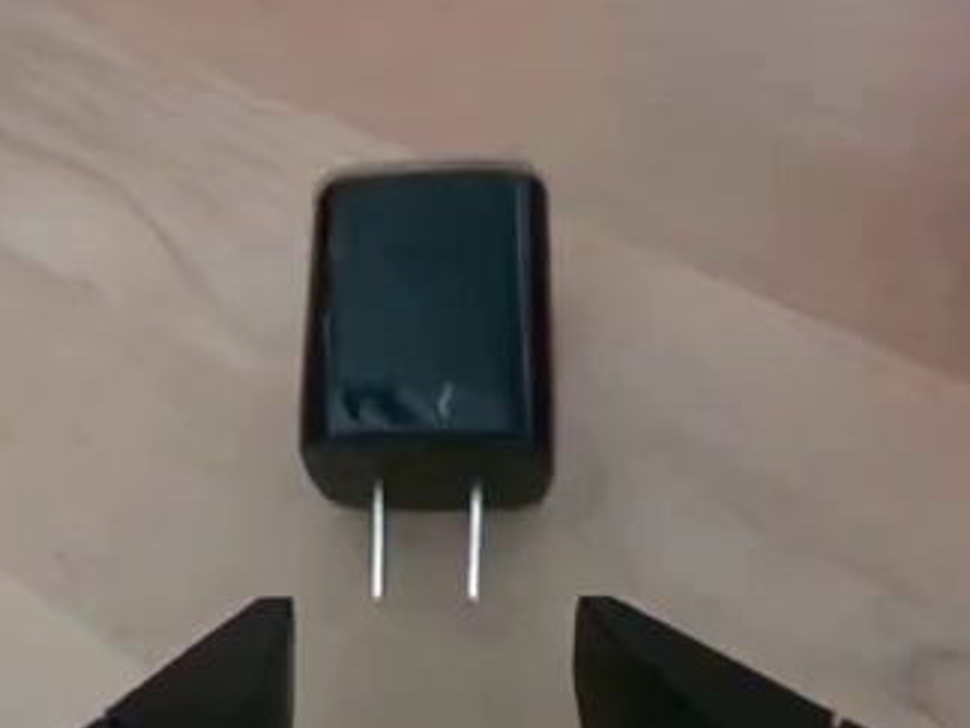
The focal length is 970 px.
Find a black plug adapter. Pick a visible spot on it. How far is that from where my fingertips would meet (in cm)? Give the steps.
Where the fingertips would meet: pixel (439, 638), depth: about 10.9 cm
Black plug adapter: pixel (426, 355), depth: about 11.5 cm
Forward = object depth - fingertip depth = 11.5 - 10.9 = 0.6 cm
Right of the fingertips: about -0.1 cm
Down from the fingertips: about -3.3 cm
Straight-line distance = sqrt(forward^2 + right^2 + down^2) = sqrt(0.6^2 + (-0.1)^2 + (-3.3)^2) = 3.4 cm
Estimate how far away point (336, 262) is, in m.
0.121
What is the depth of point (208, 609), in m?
0.142
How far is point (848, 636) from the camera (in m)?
0.125
